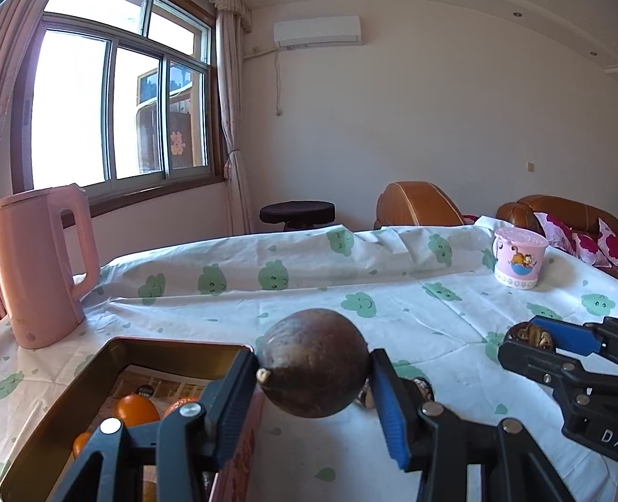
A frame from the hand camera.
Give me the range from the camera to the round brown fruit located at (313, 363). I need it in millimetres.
95 millimetres
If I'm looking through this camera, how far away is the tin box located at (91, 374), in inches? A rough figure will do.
7 inches
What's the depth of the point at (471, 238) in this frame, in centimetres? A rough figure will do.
47 centimetres
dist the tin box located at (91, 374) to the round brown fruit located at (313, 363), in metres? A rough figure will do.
0.21 metres
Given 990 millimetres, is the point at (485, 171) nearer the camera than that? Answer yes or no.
no
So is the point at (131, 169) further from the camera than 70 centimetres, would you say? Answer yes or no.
yes
